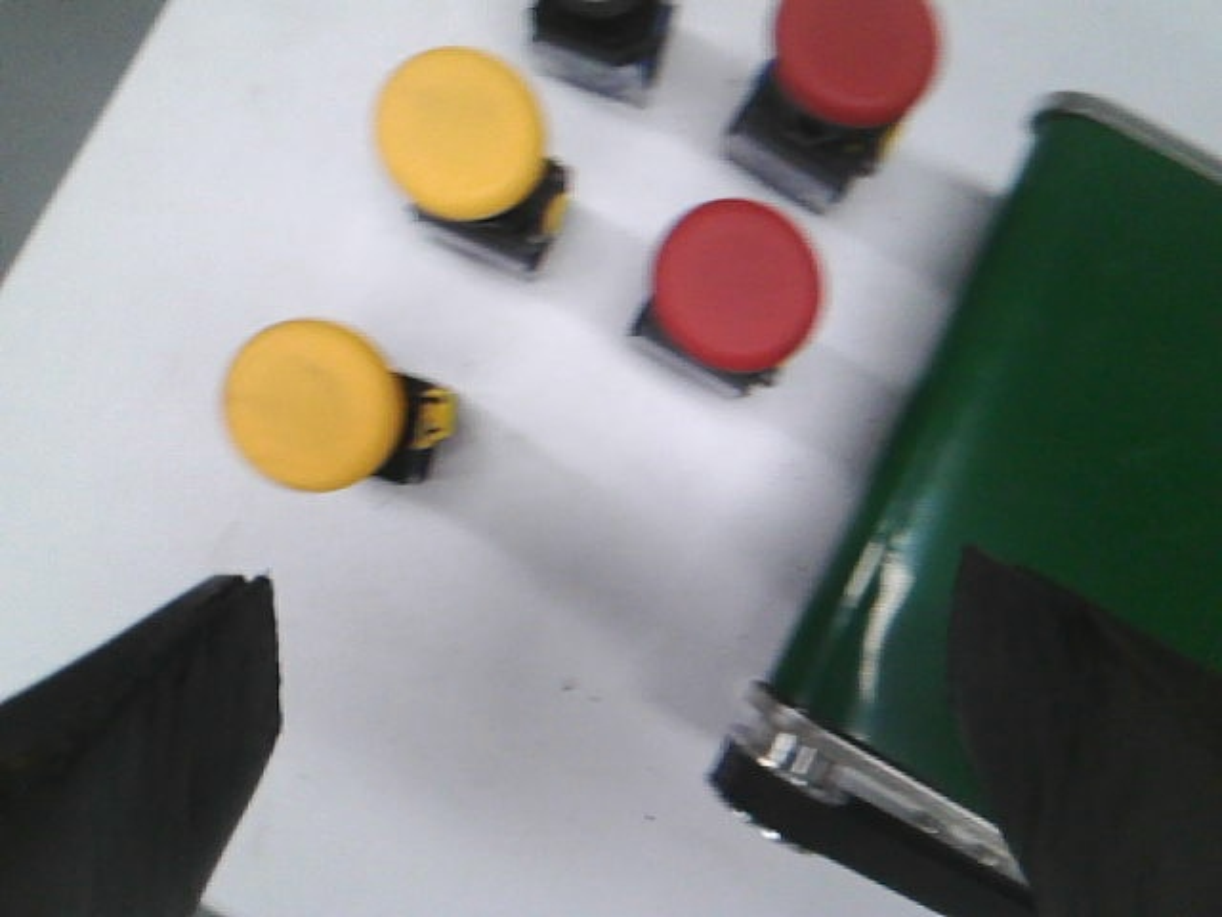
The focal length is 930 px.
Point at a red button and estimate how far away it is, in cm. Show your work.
Position in the image: (736, 268)
Edge pixels: (737, 201), (737, 371)
Span in the image = 371 - 201 = 170 px
True span ~ 3.7 cm
Depth = focal length * true span / span in the image = 930 * 3.7 / 170 = 20.2 cm
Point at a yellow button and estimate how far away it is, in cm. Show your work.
Position in the image: (316, 405)
Edge pixels: (250, 341), (377, 468)
Span in the image = sqrt((377 - 250)**2 + (468 - 341)**2) = 180 px
True span ~ 3.9 cm
Depth = focal length * true span / span in the image = 930 * 3.9 / 180 = 20.1 cm
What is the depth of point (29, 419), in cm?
27.4
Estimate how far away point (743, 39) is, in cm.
28.5
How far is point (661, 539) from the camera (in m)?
0.27
